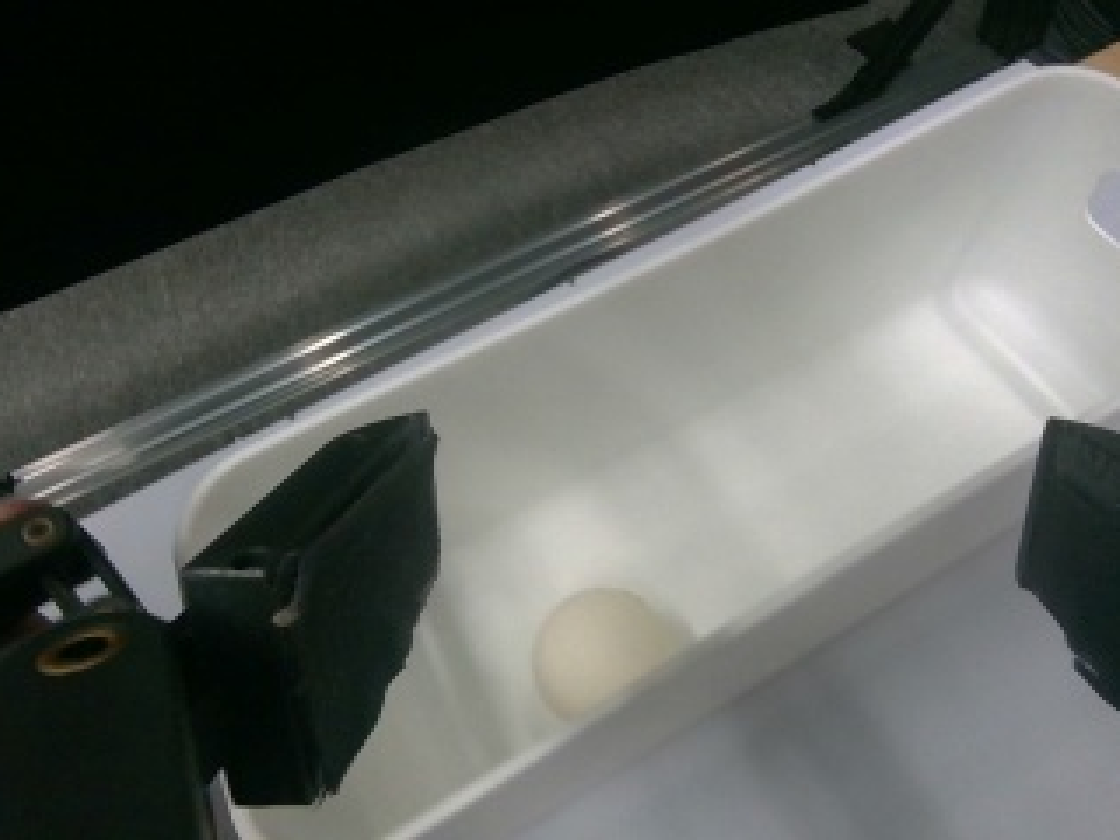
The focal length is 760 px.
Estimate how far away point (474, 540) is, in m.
0.259
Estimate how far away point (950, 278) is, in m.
0.291
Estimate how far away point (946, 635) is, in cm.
23.8
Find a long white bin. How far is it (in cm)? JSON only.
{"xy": [740, 425], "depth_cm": 27.9}
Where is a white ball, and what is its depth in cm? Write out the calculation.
Pixel: (607, 638)
Edge pixels: (541, 682), (650, 606)
Apparent size = √((650 - 541)² + (682 - 606)²) = 133 px
Real size ≈ 4.1 cm
Distance = focal length × real size / apparent size = 760 × 4.1 / 133 = 23.4 cm
